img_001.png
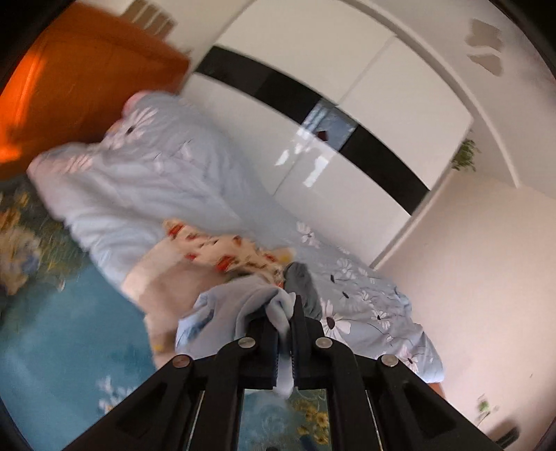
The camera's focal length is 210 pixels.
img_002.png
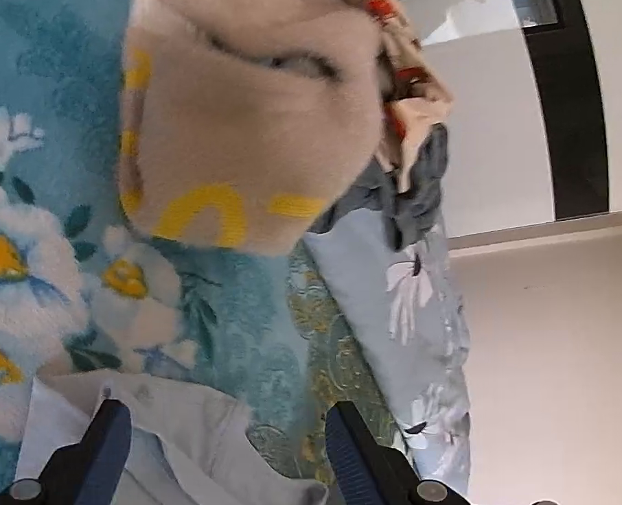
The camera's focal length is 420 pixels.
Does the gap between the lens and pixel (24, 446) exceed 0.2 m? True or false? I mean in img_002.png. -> false
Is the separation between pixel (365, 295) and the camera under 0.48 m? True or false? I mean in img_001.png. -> false
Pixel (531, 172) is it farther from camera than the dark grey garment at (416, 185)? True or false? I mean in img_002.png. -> true
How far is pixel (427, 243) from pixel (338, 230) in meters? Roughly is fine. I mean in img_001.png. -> I'd say 1.8 m.
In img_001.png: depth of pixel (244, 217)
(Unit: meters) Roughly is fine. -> The camera is 0.8 m from pixel (244, 217).
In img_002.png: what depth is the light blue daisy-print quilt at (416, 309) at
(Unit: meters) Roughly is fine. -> 0.6 m from the camera.
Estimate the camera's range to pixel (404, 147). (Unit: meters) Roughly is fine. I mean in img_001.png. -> Roughly 1.3 m.
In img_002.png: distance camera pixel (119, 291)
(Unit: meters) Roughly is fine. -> 0.2 m or so.
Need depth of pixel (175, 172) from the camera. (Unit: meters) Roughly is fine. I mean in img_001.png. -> About 0.6 m.
